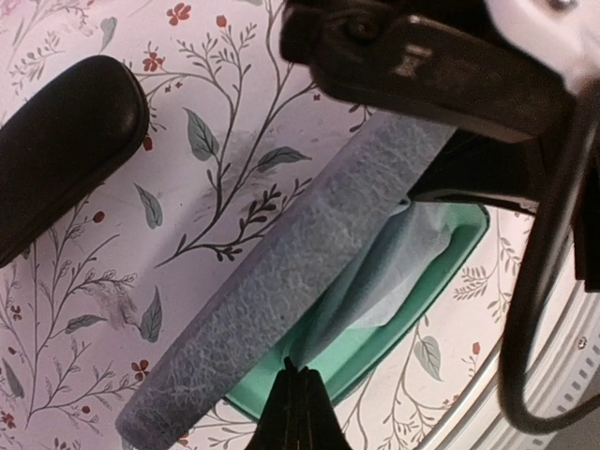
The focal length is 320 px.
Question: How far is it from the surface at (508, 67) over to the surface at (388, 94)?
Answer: 1.8 centimeters

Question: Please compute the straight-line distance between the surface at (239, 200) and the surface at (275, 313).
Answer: 9.2 centimeters

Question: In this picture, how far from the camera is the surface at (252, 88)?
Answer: 15.9 centimeters

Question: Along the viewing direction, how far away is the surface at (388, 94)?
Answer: 4.2 centimeters

